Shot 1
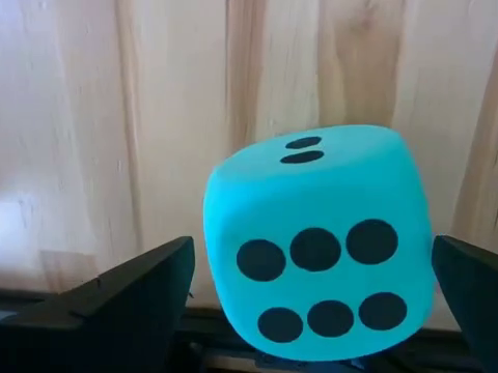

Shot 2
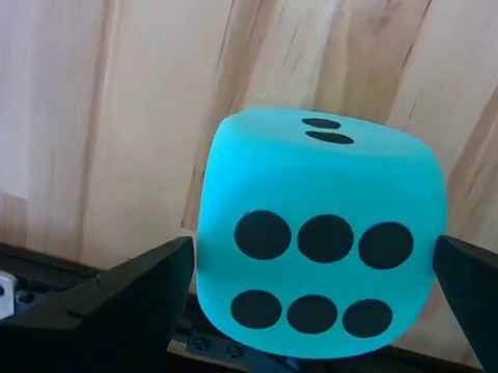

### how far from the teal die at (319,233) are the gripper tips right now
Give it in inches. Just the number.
0.5

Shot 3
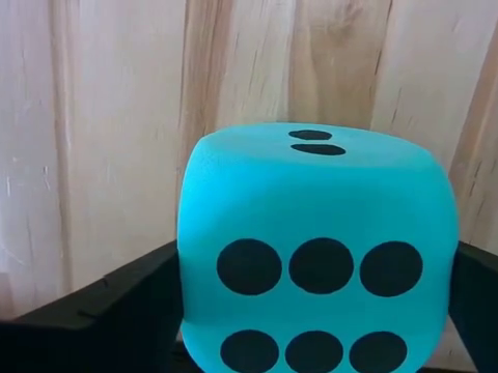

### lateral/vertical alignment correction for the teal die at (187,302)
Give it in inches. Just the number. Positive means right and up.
(-1.4, -0.1)

